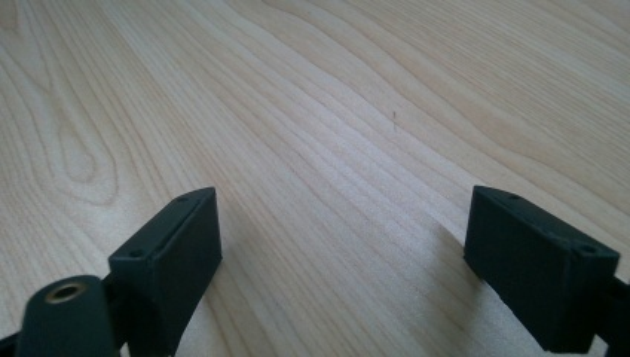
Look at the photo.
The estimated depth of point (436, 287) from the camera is 9.8 cm.
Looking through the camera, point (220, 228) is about 10.7 cm away.
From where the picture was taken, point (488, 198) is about 7.8 cm away.
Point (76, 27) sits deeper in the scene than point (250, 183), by 4.2 cm.
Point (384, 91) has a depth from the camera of 13.7 cm.
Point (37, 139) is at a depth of 12.4 cm.
